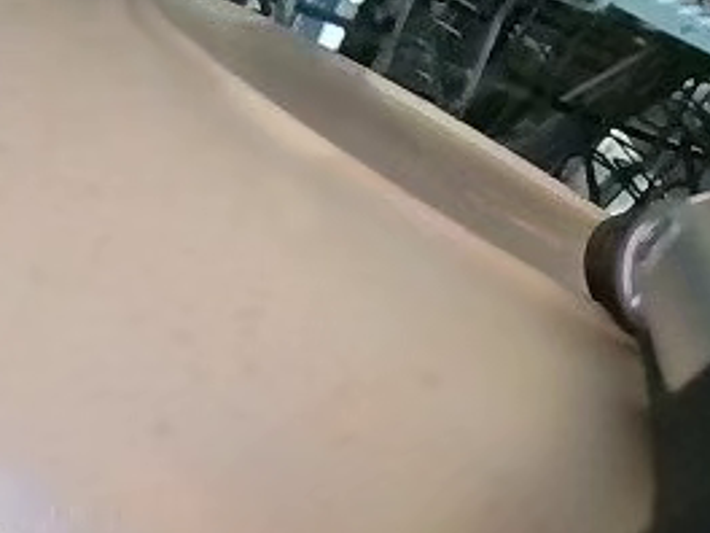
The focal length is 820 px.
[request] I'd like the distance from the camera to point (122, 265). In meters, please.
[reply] The camera is 0.085 m from point (122, 265).
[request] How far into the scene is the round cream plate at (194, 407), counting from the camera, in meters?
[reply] Looks like 0.081 m.
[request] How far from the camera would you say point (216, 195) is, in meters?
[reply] That's 0.089 m.
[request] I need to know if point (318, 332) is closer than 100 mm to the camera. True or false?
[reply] true
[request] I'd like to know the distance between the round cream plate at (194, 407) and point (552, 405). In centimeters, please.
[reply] My estimate is 3.6 cm.
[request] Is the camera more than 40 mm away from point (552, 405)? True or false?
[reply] true
